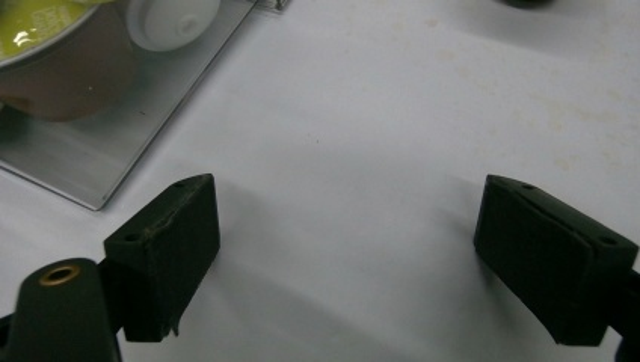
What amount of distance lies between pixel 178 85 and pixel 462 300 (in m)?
0.127

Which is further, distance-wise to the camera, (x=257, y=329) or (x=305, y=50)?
(x=305, y=50)

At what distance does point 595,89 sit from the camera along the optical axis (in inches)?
5.11

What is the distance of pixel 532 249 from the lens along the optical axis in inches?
2.84

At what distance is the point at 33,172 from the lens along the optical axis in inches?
4.58

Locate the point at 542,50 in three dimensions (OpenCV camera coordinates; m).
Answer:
(0.097, -0.057, 0.140)

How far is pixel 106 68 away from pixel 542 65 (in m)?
0.162

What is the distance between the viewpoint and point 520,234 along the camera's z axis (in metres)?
0.075

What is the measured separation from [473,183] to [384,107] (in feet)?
0.141

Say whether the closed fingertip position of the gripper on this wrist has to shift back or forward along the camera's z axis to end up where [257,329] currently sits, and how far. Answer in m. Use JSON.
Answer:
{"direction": "back", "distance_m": 0.019}

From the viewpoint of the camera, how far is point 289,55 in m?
0.141

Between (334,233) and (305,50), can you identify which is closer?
(334,233)

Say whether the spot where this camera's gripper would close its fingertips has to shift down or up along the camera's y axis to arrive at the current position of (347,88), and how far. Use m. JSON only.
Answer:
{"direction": "up", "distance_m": 0.046}

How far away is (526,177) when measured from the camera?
0.373ft

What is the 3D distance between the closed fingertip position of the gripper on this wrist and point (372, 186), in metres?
0.012

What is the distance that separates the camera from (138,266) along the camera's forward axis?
0.201 feet

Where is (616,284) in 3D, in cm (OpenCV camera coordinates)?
(5.5, 1.9, 6.1)

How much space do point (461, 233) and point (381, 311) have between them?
3.6 centimetres

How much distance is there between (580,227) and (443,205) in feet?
0.152

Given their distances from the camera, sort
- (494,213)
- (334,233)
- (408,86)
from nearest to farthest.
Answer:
(494,213) → (334,233) → (408,86)

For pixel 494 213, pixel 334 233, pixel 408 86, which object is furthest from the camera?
pixel 408 86

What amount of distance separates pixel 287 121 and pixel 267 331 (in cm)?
7.3

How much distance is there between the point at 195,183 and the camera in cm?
8.4

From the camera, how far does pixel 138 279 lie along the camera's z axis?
0.062 metres

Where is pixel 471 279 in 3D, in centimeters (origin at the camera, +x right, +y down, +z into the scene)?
(4.6, 3.0, 9.9)

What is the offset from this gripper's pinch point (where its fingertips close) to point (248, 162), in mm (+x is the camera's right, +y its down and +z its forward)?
(-34, -15, 5)

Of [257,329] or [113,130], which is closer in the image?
[257,329]
